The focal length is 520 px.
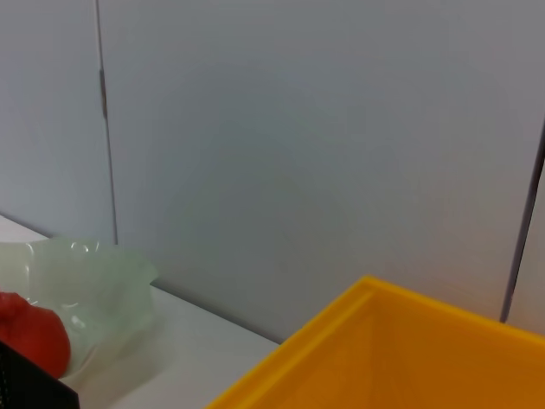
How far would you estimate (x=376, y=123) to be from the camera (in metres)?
0.361

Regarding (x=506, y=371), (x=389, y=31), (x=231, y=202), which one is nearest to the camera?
(x=506, y=371)

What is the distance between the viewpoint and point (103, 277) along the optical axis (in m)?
0.492

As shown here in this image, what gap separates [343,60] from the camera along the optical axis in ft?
1.192

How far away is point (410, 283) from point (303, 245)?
0.093m

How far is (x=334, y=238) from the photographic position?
0.407 metres

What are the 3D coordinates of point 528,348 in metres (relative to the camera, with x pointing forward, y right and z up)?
(0.286, 0.139, -0.078)

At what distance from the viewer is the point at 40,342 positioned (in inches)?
15.20

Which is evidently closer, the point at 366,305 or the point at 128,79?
the point at 366,305

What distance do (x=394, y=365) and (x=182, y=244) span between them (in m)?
0.254

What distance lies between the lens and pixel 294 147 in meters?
0.406

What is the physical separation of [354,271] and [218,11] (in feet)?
0.752

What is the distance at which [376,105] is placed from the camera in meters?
0.358

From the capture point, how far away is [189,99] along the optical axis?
45.8 centimetres

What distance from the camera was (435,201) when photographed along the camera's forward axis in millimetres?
351

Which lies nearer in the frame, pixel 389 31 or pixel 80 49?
pixel 389 31

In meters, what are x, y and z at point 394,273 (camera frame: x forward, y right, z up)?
(0.384, 0.090, -0.051)

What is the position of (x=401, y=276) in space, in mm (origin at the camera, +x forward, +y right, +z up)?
(381, 94, -52)

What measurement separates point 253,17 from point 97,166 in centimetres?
26.1

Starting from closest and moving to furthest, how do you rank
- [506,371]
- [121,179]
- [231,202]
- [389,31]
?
1. [506,371]
2. [389,31]
3. [231,202]
4. [121,179]

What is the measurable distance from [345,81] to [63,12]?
1.054 ft

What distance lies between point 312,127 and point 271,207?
0.082 metres

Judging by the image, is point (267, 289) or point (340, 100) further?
point (267, 289)
